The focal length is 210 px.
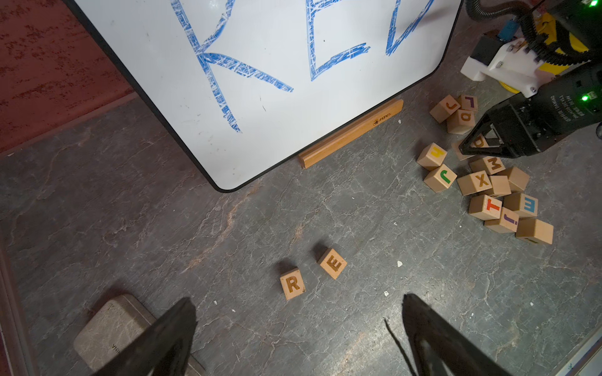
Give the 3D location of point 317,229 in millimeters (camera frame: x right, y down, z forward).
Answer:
(30, 66, 345)

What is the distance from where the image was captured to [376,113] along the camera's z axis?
336 mm

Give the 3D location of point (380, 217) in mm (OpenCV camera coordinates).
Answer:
(138, 49, 355)

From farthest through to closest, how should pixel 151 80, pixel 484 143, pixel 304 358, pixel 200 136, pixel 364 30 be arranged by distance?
pixel 484 143 → pixel 304 358 → pixel 364 30 → pixel 200 136 → pixel 151 80

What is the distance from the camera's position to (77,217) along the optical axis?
330 mm

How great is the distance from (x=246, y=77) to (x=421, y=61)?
28.6 centimetres

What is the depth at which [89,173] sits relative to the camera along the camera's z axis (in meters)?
0.348

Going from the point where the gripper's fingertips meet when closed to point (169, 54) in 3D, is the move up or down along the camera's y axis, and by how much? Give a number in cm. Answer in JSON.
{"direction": "up", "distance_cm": 15.1}

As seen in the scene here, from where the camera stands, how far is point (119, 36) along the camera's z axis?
15.1 cm

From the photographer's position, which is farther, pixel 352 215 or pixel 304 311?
pixel 352 215

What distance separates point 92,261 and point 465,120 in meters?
0.644

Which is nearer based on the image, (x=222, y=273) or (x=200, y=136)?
(x=200, y=136)

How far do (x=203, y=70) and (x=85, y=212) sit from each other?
319 millimetres

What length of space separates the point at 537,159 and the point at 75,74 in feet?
2.681

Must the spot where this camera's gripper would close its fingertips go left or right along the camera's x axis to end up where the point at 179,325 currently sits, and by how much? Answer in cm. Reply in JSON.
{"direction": "left", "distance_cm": 4.7}

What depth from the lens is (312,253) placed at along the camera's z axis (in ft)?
1.101

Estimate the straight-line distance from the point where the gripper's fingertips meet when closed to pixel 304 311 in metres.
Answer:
0.253

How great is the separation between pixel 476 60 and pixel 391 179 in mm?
186

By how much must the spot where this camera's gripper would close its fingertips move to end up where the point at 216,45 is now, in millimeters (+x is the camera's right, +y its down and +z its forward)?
(-72, -165, 88)

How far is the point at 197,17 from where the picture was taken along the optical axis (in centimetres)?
16.6

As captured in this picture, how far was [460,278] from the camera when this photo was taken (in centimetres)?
33.8

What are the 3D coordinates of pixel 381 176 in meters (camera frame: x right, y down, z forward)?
(0.145, -0.016, 0.372)

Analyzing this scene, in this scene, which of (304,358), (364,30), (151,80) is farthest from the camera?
(304,358)

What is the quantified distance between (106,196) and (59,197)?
7.1 centimetres

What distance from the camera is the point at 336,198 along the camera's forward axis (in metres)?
0.359

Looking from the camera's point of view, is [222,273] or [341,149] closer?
[222,273]

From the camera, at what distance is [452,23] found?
315 mm
